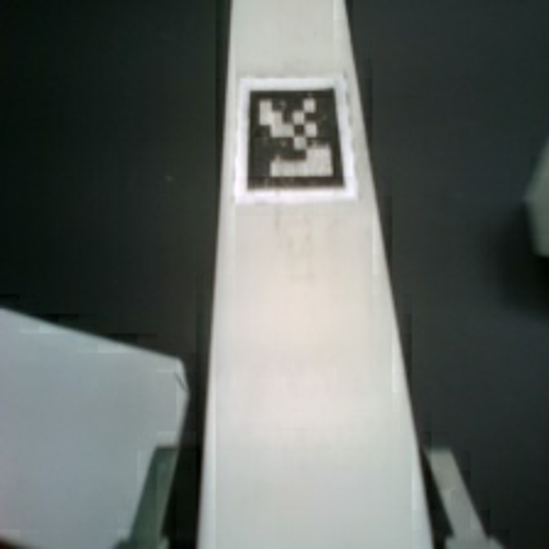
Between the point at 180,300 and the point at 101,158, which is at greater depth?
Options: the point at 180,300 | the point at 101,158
the point at 101,158
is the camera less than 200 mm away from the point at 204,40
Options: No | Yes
No
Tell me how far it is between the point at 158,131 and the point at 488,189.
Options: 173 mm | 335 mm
173 mm
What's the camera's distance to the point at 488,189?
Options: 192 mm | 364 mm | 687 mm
192 mm
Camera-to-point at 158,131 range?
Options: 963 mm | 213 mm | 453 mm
213 mm
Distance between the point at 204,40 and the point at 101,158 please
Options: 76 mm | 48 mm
76 mm
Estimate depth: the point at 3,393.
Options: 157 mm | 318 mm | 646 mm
157 mm
